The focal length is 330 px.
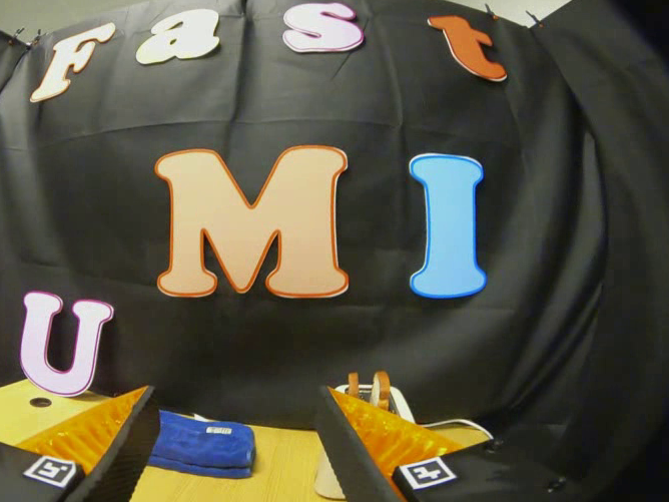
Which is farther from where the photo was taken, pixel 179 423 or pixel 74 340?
pixel 74 340

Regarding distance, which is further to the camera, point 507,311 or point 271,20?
point 271,20

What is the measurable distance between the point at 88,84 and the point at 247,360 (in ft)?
3.149

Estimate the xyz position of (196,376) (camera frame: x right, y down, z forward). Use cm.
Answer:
(-29.2, 32.3, 62.0)

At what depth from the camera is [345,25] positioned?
2.253 feet

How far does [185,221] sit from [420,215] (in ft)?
1.542

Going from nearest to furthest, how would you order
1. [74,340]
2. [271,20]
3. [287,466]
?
[287,466], [74,340], [271,20]

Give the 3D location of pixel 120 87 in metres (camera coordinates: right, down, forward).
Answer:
(-0.519, -0.502, 0.599)

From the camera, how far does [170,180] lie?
0.586m

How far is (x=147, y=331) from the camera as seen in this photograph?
0.608 meters

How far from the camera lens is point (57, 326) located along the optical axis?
0.565 meters

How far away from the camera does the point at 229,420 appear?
61.8 centimetres

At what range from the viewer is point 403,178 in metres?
0.632

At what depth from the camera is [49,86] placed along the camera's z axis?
0.584 metres

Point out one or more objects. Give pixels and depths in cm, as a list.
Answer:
- folded blue cloth (203, 444): 44.7 cm

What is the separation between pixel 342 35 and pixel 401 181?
1.619 ft

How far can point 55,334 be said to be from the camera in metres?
0.559

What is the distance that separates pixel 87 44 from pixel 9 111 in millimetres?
398
